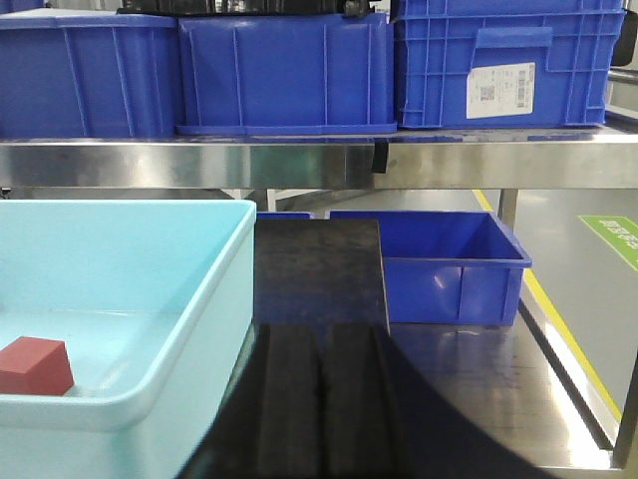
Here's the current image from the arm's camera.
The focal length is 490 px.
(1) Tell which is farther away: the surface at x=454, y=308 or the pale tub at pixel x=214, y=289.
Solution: The surface at x=454, y=308
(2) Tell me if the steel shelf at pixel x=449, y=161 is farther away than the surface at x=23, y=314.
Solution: Yes
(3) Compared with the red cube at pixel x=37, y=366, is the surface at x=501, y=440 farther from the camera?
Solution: Yes
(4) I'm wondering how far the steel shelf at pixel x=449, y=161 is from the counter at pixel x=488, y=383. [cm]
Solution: 57.5 cm
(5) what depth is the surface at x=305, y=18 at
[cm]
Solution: 74.2 cm
